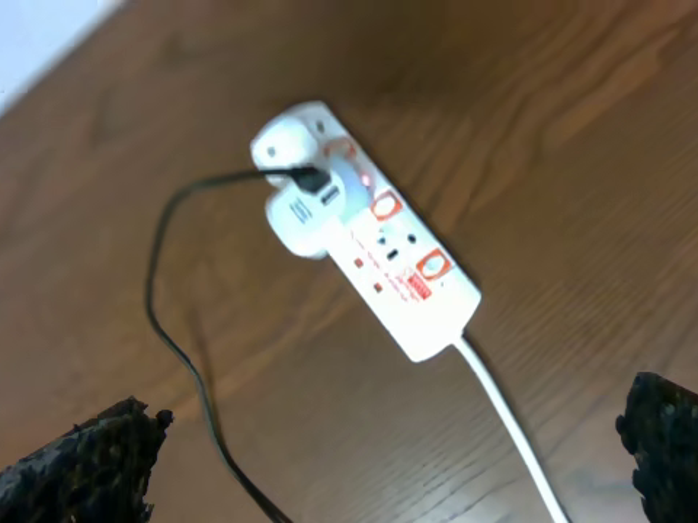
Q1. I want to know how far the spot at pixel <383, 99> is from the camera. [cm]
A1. About 36.9 cm from the camera.

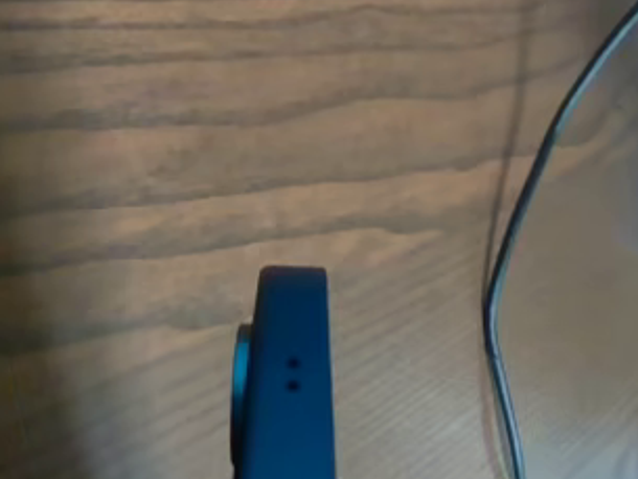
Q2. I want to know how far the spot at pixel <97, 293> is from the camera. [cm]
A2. About 15.4 cm from the camera.

